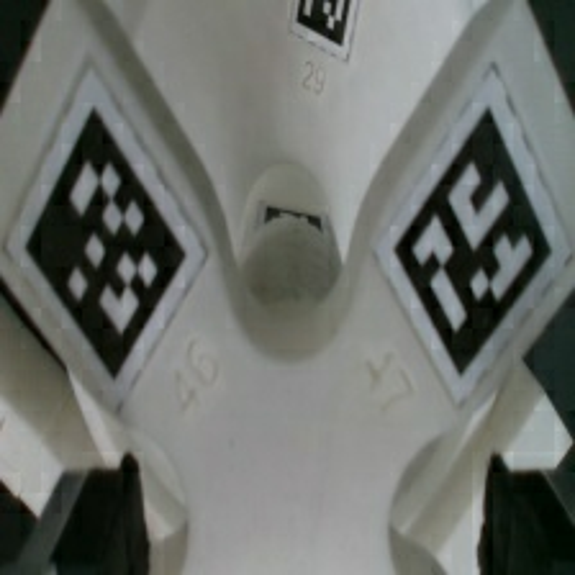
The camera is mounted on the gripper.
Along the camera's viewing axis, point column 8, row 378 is 18 cm out.
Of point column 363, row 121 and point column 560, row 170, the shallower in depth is point column 560, row 170.
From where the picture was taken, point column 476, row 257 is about 7 cm away.
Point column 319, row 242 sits 13 cm from the camera.
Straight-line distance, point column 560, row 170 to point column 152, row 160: 7 cm.
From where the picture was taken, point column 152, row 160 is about 7 cm away.
